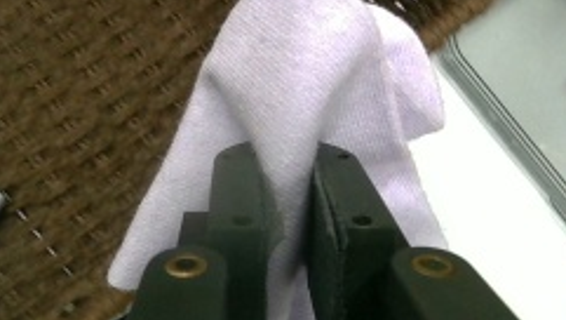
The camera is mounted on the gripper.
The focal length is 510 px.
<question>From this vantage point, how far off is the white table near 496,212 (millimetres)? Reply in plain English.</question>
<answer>In camera coordinates, the white table near 496,212 has a depth of 310 millimetres.</answer>
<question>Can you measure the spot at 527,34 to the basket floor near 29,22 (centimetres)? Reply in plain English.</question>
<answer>A string stretched from the spot at 527,34 to the basket floor near 29,22 would measure 30.2 centimetres.</answer>
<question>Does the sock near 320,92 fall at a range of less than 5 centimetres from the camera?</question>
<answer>Nope.</answer>
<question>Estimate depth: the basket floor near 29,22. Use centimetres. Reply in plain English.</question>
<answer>In this image, the depth of the basket floor near 29,22 is roughly 25.6 centimetres.</answer>
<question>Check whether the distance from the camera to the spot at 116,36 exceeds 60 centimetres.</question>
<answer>Nope.</answer>
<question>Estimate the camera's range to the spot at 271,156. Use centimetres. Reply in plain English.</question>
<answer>The depth of the spot at 271,156 is 10.0 centimetres.</answer>
